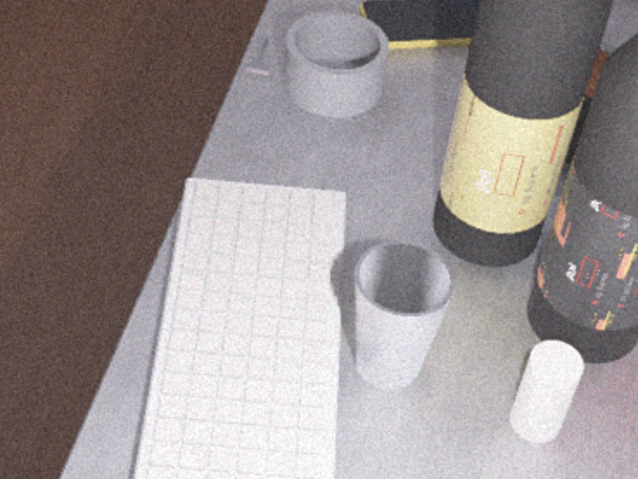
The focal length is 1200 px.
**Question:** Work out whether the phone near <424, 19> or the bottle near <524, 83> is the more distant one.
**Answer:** The phone.

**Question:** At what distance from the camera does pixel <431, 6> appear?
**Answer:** 1168 mm.

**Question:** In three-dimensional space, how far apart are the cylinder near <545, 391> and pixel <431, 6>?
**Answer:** 496 mm.

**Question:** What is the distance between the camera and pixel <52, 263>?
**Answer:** 1804 mm.

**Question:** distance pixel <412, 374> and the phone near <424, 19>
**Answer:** 429 mm.

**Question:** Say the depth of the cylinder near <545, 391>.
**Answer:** 799 mm.

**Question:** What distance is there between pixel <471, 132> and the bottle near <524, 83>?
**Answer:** 69 mm.

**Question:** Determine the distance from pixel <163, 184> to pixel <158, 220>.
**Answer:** 81 mm.

